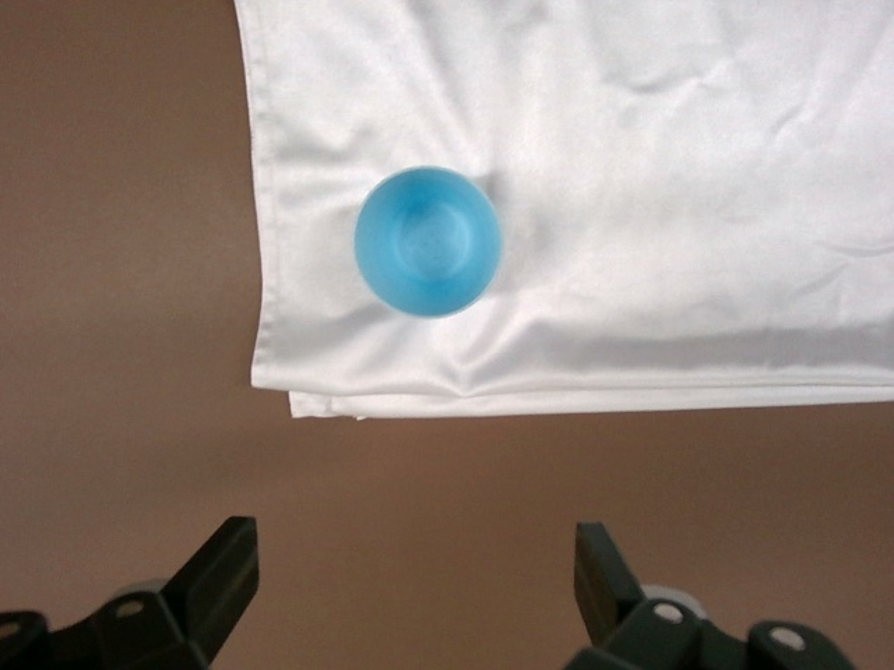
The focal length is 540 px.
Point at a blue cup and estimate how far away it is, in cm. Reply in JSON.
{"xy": [426, 236], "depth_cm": 35.1}
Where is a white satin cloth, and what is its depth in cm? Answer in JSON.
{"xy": [680, 161], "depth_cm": 34.5}
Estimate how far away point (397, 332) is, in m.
0.36
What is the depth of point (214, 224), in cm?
35.3
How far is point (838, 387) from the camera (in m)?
0.37
